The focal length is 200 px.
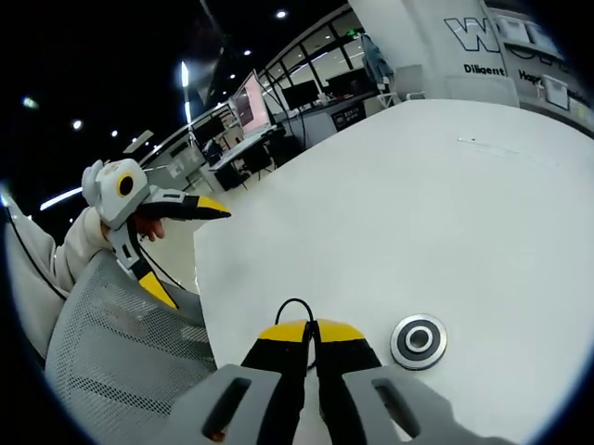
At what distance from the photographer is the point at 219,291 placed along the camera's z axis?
261 mm

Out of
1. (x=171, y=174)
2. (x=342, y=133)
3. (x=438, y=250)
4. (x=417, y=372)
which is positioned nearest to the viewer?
(x=417, y=372)

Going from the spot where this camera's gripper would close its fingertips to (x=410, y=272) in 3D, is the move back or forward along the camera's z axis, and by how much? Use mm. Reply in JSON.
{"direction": "forward", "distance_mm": 37}

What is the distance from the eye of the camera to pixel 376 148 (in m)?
0.412

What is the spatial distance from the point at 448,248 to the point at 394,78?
8.134 ft

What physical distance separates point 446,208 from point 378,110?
2.411 metres

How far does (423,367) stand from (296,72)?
201.93 inches

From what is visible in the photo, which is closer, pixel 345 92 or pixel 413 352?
pixel 413 352

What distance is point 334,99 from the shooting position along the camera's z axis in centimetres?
205.9

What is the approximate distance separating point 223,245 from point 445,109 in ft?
2.720

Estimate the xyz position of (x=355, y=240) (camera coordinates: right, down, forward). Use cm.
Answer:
(5.7, 1.5, 22.7)

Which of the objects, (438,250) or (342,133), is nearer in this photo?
(438,250)

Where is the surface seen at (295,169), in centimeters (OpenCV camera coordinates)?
(-2.9, -16.0, 52.0)

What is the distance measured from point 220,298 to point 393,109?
92.6 centimetres

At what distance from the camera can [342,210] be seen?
0.282m

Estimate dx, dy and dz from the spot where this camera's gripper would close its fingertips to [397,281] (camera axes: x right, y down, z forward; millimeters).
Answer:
(80, -12, 37)

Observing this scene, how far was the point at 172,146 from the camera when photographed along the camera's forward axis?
4315mm

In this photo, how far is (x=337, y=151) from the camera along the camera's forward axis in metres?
0.498

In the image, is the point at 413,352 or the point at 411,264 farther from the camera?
the point at 411,264

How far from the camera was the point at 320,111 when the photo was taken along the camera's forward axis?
6.083 feet

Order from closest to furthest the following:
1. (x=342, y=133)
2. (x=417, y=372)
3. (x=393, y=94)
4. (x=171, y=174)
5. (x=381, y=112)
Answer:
(x=417, y=372) < (x=342, y=133) < (x=381, y=112) < (x=393, y=94) < (x=171, y=174)

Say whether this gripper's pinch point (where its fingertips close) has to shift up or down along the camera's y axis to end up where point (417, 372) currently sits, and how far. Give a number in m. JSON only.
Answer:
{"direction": "down", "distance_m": 0.041}

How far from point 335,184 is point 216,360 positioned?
1.103 feet

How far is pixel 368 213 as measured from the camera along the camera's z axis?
253 mm

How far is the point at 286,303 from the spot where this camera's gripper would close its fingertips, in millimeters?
78

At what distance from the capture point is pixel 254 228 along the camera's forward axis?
35.9 cm

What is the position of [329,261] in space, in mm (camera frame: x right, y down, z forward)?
(26, 39, 219)
